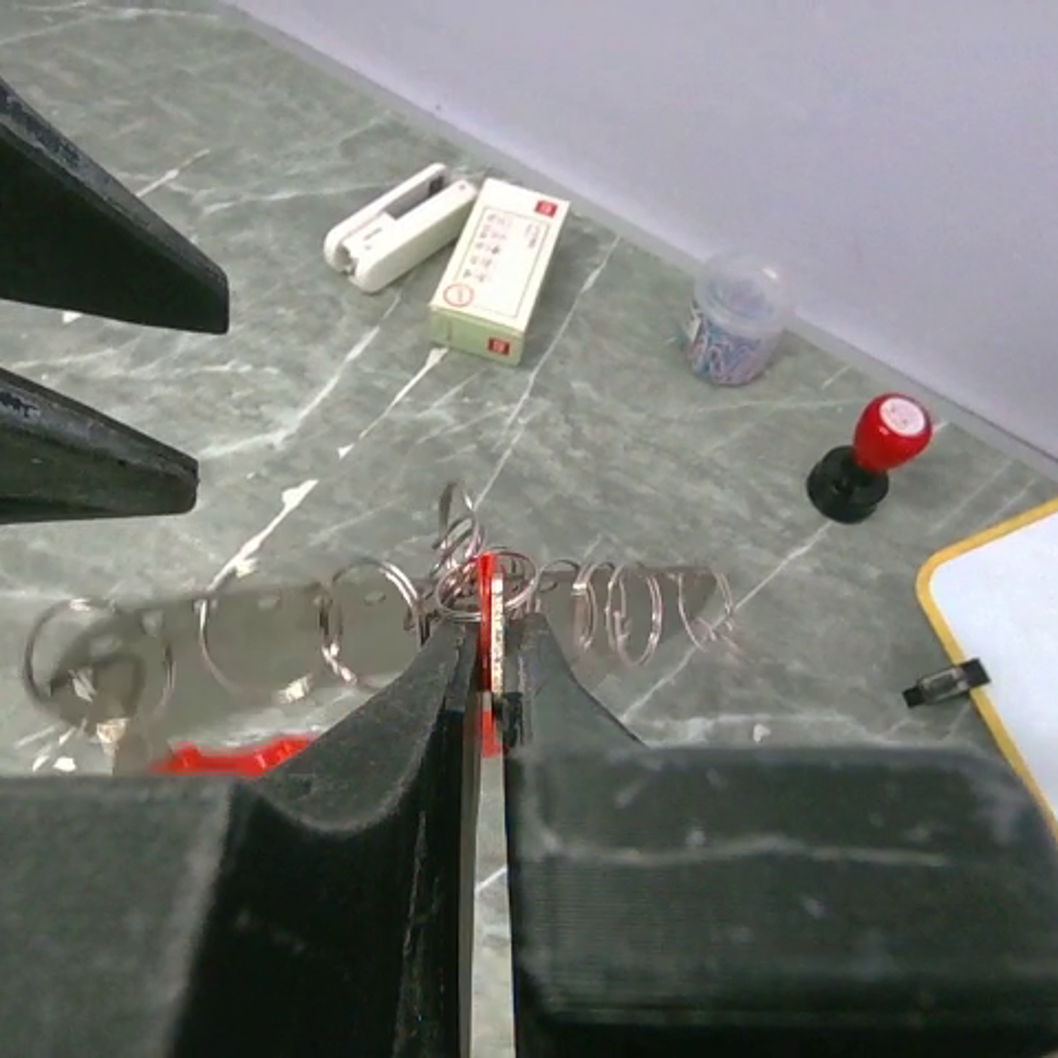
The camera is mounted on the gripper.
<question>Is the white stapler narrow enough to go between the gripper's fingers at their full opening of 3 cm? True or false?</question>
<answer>False</answer>
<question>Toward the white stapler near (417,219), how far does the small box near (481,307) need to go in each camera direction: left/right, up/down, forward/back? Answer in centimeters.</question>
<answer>Left: 4.1 cm, up: 6.3 cm and forward: 3.7 cm</answer>
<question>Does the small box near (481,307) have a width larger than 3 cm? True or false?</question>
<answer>True</answer>
